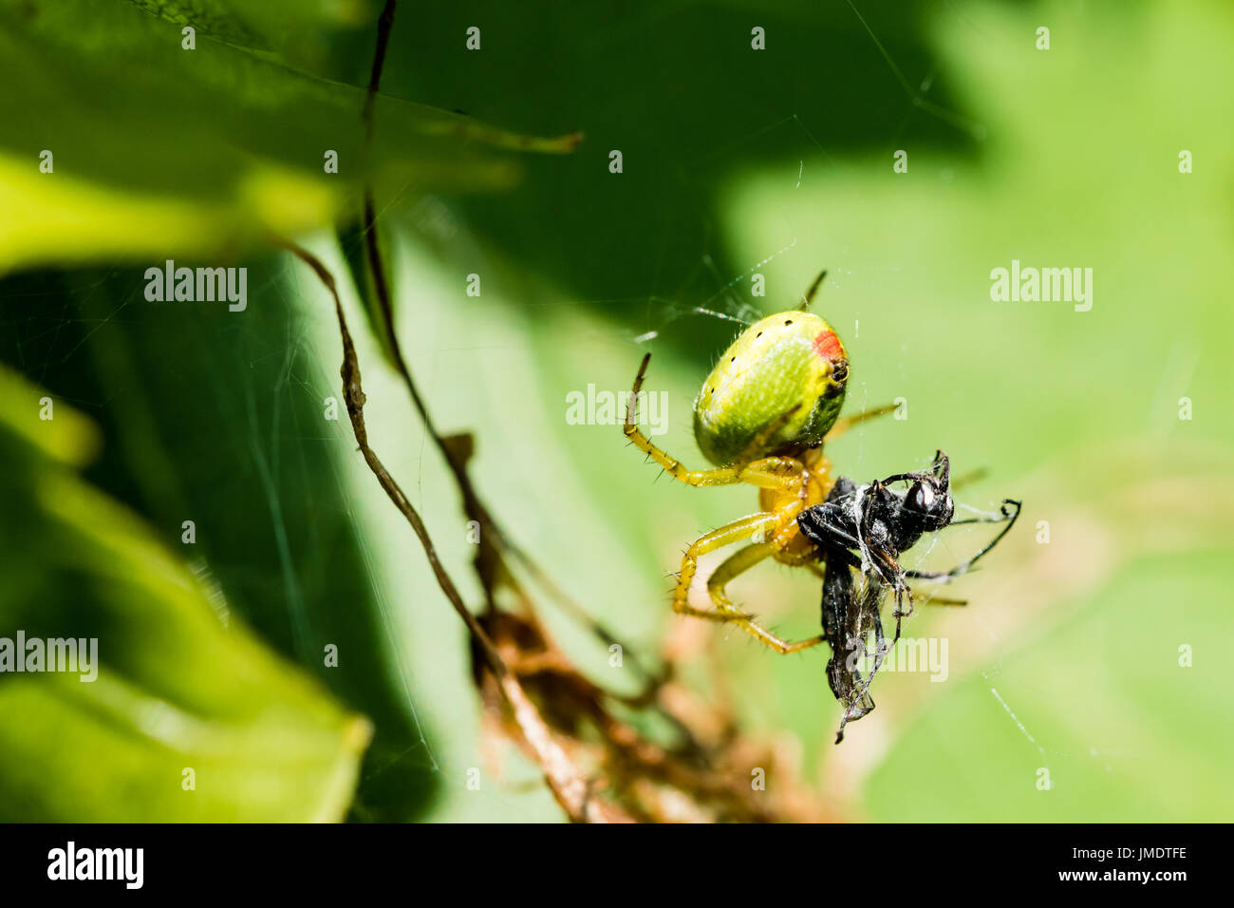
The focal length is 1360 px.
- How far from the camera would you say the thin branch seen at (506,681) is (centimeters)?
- I'd say 4.1 cm.
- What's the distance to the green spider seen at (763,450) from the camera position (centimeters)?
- That's 4.1 cm.
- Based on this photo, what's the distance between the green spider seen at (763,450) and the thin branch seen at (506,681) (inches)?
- About 0.4 in.
